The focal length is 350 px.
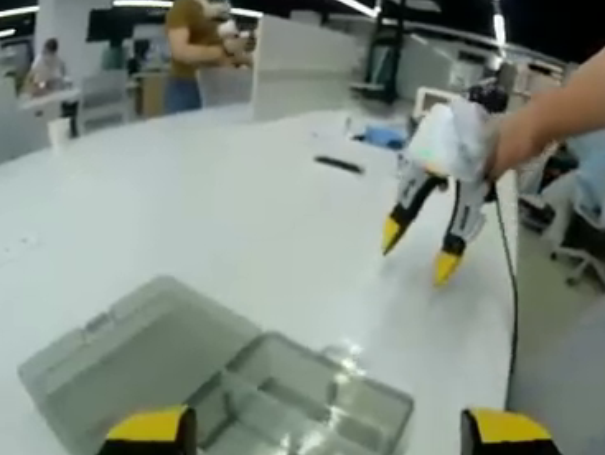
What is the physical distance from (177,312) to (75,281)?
15.7 cm

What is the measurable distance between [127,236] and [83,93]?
2688mm

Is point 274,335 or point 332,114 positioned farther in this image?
point 332,114

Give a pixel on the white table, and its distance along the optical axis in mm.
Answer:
(109,226), 446 mm

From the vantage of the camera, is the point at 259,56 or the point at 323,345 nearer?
the point at 323,345

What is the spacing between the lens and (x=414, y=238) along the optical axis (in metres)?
0.495

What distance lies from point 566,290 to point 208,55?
255.0 cm

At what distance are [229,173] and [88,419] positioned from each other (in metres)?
0.539

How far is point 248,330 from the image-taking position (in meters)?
0.253

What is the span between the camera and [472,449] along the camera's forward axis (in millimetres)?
75

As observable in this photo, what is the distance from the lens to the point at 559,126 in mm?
274

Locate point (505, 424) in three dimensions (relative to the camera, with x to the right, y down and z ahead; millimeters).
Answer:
(62, 59, 81)

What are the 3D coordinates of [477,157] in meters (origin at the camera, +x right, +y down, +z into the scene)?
(0.151, -0.065, 0.276)

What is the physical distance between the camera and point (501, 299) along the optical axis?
378mm

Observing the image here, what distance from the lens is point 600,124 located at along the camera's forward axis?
244 millimetres

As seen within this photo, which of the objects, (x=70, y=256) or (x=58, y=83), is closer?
(x=70, y=256)

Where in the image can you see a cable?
[513,309]

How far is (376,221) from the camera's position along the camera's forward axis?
527 mm

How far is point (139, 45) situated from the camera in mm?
3387
